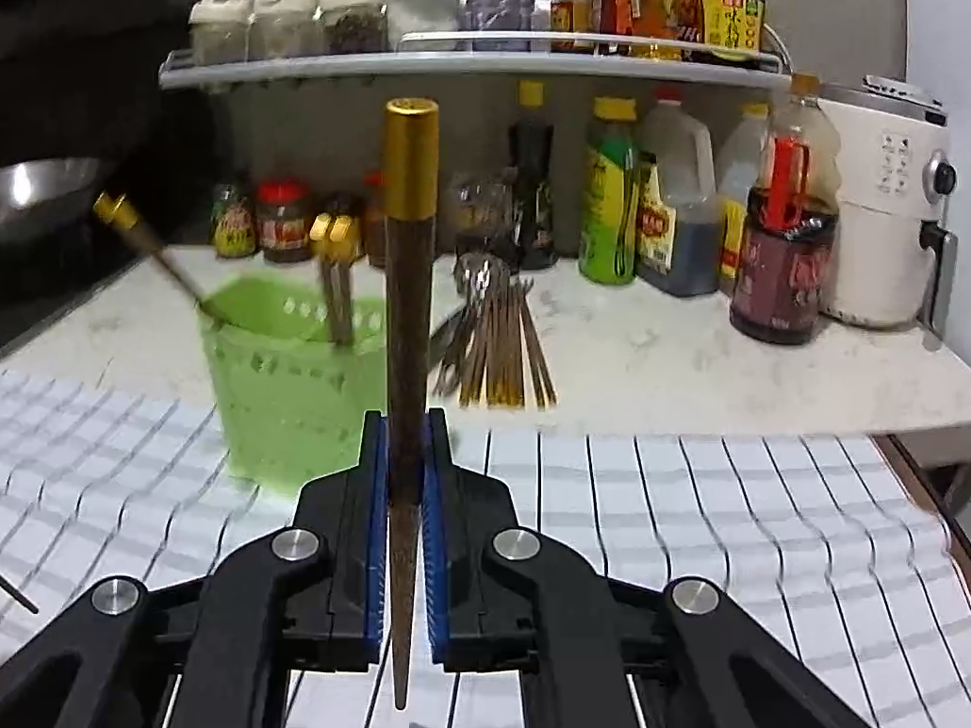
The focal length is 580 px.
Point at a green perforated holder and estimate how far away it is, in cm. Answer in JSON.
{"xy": [291, 398], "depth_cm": 34.9}
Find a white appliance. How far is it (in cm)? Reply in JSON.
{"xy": [873, 261], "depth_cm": 52.5}
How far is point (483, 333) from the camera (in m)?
0.59
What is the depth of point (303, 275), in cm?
78.6
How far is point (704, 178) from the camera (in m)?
0.64
